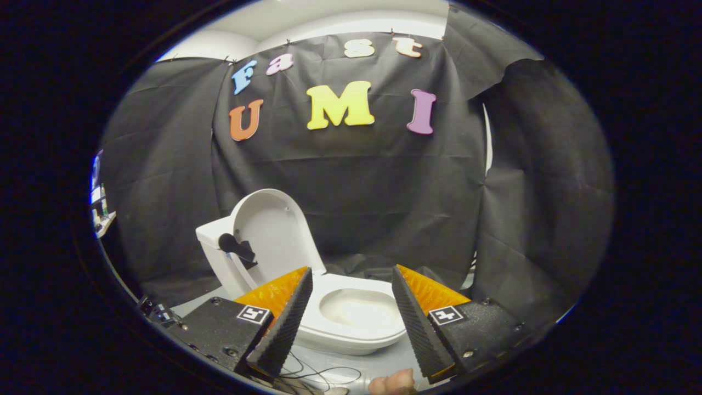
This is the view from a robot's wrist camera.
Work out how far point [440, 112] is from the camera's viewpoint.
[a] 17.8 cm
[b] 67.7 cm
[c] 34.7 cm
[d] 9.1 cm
[b]

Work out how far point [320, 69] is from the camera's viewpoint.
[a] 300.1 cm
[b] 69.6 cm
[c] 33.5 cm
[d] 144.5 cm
[b]

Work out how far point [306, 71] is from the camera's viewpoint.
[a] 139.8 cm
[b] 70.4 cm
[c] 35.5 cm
[b]

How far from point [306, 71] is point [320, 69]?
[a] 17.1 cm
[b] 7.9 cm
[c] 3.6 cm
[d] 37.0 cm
[b]

